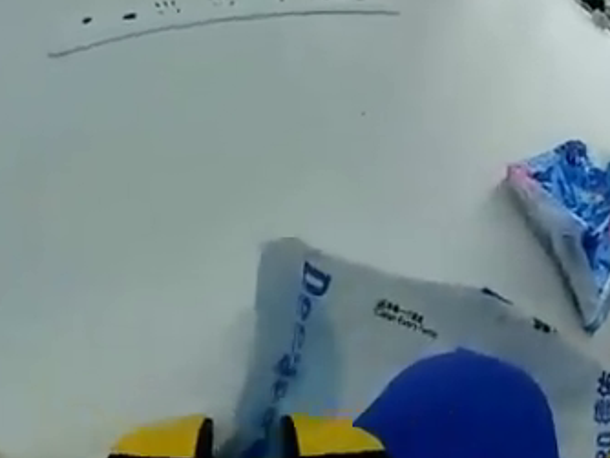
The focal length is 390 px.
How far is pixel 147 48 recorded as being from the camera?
21.2 cm

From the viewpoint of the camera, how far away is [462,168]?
21.2 centimetres

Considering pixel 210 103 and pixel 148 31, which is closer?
pixel 210 103

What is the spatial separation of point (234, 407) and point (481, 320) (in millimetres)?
104

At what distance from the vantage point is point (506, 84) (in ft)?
0.939

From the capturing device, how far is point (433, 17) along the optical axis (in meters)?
0.322

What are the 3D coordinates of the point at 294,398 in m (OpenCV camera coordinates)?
(-0.002, 0.055, 0.118)

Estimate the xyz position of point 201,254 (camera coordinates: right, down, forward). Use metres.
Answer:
(-0.041, 0.010, 0.150)

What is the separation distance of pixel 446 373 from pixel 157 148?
160 millimetres

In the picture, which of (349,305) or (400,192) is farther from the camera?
(400,192)

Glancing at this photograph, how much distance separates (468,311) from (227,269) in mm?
101

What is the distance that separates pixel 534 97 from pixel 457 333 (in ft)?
0.864

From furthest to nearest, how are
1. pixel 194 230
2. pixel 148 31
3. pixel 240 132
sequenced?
1. pixel 148 31
2. pixel 240 132
3. pixel 194 230

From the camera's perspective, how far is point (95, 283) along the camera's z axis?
0.134 metres

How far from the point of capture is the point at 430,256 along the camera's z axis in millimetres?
175

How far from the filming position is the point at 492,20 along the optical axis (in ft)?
1.216

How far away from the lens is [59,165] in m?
0.157

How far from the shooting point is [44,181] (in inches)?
5.93

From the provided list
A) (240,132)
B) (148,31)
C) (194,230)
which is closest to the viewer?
(194,230)

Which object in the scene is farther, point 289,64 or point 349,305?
point 289,64

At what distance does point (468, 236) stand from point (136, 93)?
7.59 inches

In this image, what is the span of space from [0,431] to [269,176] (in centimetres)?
16.0

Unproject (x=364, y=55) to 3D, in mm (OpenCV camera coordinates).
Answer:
(45, -121, 250)
